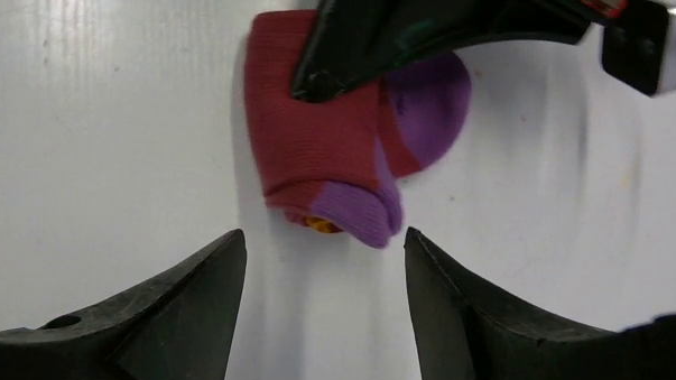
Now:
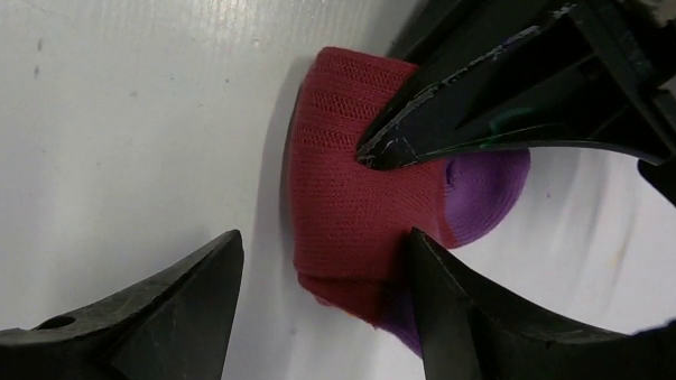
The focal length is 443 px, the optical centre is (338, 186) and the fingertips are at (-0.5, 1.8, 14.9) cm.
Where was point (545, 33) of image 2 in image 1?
out of view
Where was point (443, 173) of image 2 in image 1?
[392, 105]
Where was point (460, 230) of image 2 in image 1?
[421, 155]
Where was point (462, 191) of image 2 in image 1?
[415, 119]
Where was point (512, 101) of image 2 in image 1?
[400, 14]
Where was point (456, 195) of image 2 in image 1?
[410, 123]
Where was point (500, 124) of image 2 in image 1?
[407, 41]
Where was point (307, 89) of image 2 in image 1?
[248, 48]
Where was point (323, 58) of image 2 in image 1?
[257, 22]
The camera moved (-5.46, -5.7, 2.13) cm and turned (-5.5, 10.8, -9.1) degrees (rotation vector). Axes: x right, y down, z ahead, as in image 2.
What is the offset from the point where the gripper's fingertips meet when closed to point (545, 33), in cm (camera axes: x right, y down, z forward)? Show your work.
Same point in image 1: out of view, so can't triangulate
Depth by eye ≈ 12.9 cm
Right of the camera = (x - centre x) × depth / focal length = (545 - 338) × 12.9 / 443 = 6.0 cm
Down from the camera = (y - centre y) × depth / focal length = (33 - 186) × 12.9 / 443 = -4.5 cm
Offset = (right, down, depth) - fingertips = (6.0, -4.5, 12.9) - (-0.5, 1.8, 14.9) = (6.5, -6.3, -2.0) cm
If I closed now, would that point be between the fingertips? no
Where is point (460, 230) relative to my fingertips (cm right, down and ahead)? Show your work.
Same point in image 1: (421, 155)
Lens distortion: small
Without the rotation = (421, 155) rotated by (5.5, -10.8, 9.1) degrees = (344, 120)
Parallax in x = 344 - 460 = -116 px
Pixels from centre = 344 - 338 = 6 px
Depth = (focal length × move right - pixels from centre × move ahead) / parallax = (443 × (-5.46) - 6 × 2.13) / (-116) = (-2418.78 - 12.78) / (-116) = -2431.56 / (-116) = 21.0 cm
Right of the camera = (x - centre x) × depth / focal length = (460 - 338) × 21.0 / 443 = 5.8 cm
Down from the camera = (y - centre y) × depth / focal length = (230 - 186) × 21.0 / 443 = 2.1 cm
Offset = (right, down, depth) - fingertips = (5.8, 2.1, 21.0) - (-0.5, 1.8, 14.9) = (6.3, 0.3, 6.1) cm
If I closed now, would that point be between the fingertips? no
